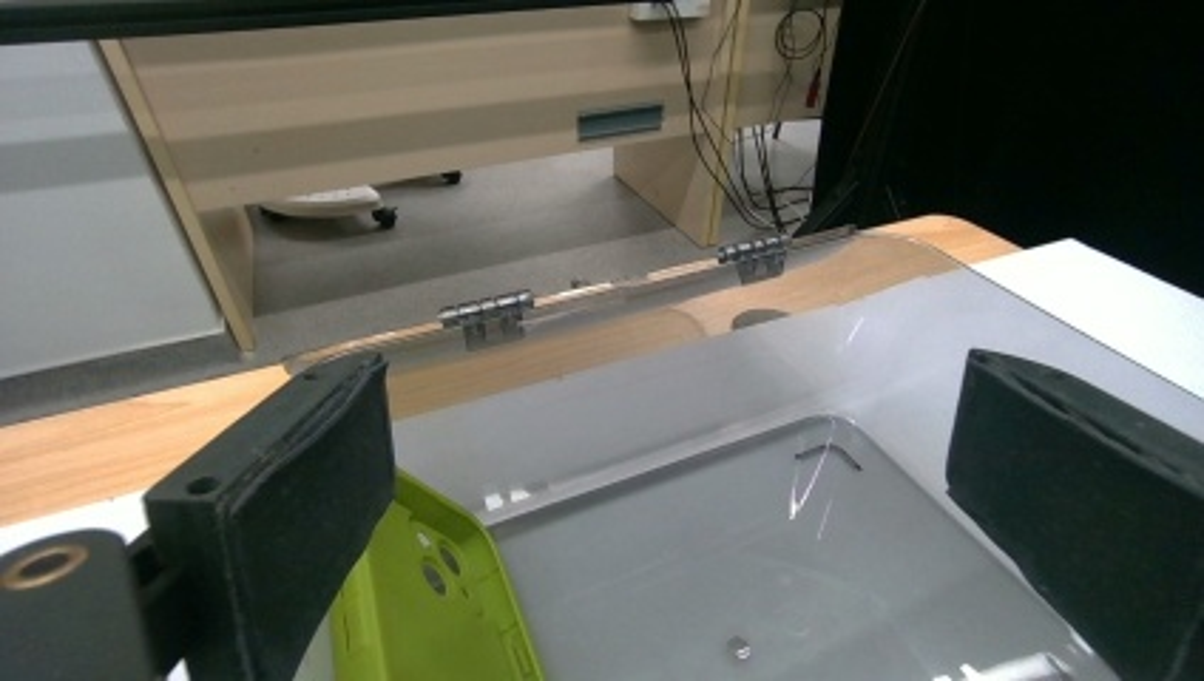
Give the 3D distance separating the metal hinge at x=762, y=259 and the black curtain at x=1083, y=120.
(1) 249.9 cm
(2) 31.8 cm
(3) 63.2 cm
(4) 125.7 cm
4
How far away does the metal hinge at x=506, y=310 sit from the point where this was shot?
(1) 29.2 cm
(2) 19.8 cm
2
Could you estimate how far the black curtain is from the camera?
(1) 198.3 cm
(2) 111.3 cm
2
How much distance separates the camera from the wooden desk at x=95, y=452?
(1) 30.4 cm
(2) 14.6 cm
1
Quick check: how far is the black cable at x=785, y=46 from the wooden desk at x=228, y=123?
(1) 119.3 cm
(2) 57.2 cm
1
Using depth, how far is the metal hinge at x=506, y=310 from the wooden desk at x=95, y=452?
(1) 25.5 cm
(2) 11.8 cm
1
